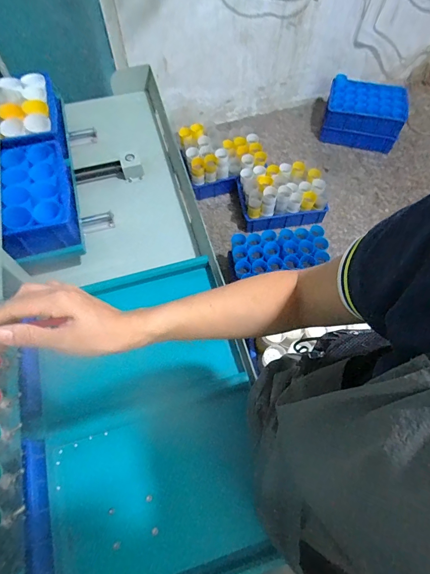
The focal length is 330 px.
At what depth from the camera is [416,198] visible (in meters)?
1.635

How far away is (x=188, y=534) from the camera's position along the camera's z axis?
0.571m

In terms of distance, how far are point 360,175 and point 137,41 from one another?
1176 millimetres

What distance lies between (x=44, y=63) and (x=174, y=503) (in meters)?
1.535

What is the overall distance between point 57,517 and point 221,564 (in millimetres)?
292

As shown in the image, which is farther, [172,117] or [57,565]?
[172,117]

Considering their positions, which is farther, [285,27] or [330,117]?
[330,117]

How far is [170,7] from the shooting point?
1304 millimetres

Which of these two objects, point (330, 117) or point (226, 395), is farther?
point (330, 117)

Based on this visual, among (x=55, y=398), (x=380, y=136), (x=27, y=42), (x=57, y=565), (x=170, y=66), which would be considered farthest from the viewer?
(x=380, y=136)

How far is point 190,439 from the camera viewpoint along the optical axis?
649 mm

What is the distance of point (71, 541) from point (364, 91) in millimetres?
2029

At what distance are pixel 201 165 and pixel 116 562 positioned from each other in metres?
1.403

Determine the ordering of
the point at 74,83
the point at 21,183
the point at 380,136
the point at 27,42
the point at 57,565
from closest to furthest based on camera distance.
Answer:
1. the point at 57,565
2. the point at 21,183
3. the point at 27,42
4. the point at 74,83
5. the point at 380,136

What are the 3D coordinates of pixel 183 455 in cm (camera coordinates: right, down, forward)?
(-6.0, 32.8, 63.7)

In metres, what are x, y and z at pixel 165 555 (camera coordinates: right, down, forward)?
(-0.085, 0.455, 0.552)

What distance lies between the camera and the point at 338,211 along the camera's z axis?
5.283ft

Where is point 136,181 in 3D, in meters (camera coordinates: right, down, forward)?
(-0.232, -0.309, 1.004)

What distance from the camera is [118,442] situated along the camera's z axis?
641 mm

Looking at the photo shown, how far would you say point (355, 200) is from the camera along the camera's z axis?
1616mm

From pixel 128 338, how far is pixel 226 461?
0.425 meters

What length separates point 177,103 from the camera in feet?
5.554

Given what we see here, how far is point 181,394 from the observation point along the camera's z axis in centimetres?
67.7
